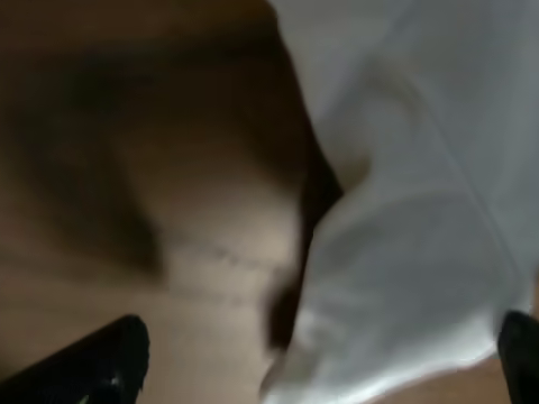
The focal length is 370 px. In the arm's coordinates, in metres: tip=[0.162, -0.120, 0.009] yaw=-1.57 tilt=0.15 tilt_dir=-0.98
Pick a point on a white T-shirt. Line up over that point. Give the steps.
White T-shirt: pixel (458, 168)
Where the gripper would land: (307, 298)
Gap right in the image ≈ 0.044 m
Gap up in the image ≈ 0.038 m
Image right, in the arm's axes = (cos(yaw), sin(yaw)) = (cos(-1.57), sin(-1.57)) = (0.001, -1.000)
Image up, in the arm's axes = (-sin(yaw), cos(yaw)) = (1.000, 0.001)
Move = gap right · image right + gap up · image up = 0.044 · (0.001, -1.000) + 0.038 · (1.000, 0.001) = (0.038, -0.044) m
New position = tip + move = (0.162, -0.120) + (0.038, -0.044) = (0.200, -0.164) m
Distance to move = √(0.038² + (-0.044)²) = 0.058 m
Lined up before moving (within 0.02 m)? 0.058 ≥ 0.02, so no
